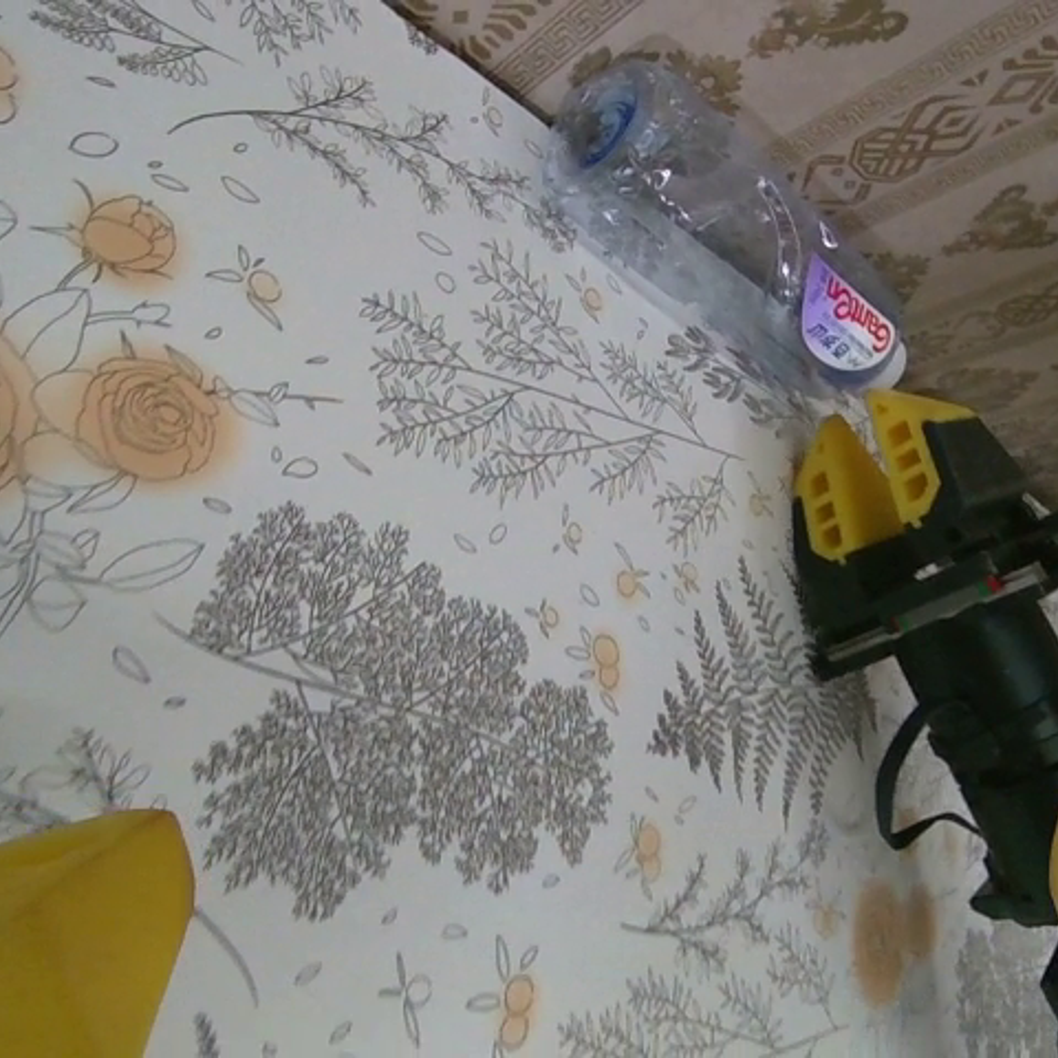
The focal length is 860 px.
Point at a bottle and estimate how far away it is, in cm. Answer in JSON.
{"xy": [682, 203], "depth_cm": 29.3}
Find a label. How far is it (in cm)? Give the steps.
Location: (847, 331)
Edge pixels: (809, 349), (858, 295)
Apparent span = sqrt((858 - 809)^2 + (349 - 295)^2) = 73 px
Actual span ≈ 2.6 cm
Depth = focal length * actual span / apparent span = 860 * 2.6 / 73 = 30.6 cm
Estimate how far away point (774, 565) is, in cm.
34.4
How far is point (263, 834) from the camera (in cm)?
17.9
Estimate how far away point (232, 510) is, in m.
0.187
